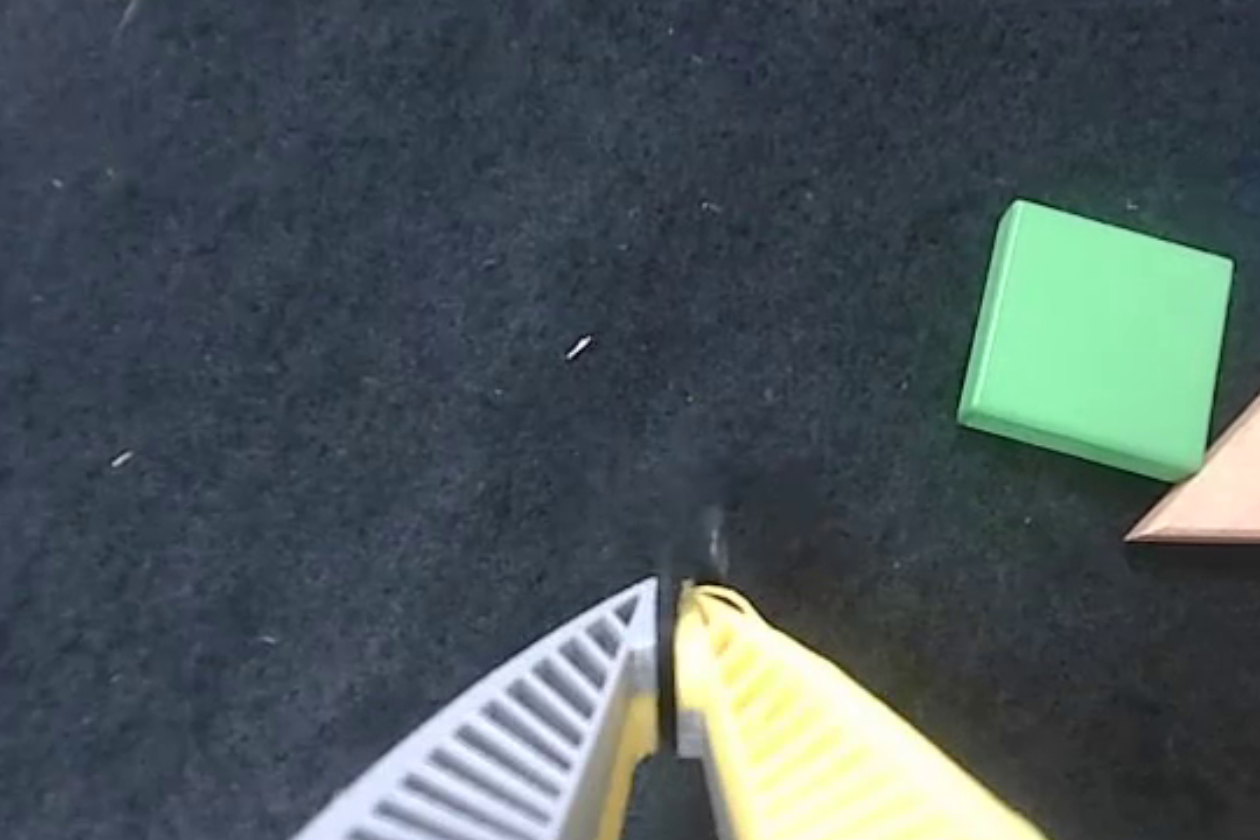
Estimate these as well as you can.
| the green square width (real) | 35 mm |
